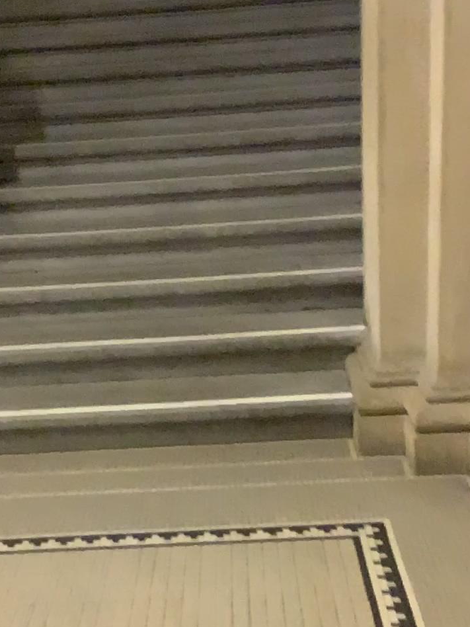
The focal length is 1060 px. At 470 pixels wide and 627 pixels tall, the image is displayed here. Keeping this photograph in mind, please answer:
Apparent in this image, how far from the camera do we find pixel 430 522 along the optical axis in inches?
122

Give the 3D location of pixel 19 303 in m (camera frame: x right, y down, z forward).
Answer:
(-0.88, -0.04, 4.31)

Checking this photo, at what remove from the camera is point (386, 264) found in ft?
12.0

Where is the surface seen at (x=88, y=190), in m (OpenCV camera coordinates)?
(-0.68, -0.57, 4.96)

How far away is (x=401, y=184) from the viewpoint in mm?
3511

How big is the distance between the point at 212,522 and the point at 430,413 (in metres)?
0.80

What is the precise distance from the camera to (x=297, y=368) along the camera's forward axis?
3966 mm

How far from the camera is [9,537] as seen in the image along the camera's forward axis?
10.4ft

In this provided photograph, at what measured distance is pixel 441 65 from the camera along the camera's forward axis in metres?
3.24

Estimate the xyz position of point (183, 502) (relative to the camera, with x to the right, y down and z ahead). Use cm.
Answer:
(-16, 60, 333)

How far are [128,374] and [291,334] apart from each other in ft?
2.13

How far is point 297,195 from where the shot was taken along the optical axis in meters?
4.81

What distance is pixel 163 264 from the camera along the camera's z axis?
454 centimetres

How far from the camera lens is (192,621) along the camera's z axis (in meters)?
2.64
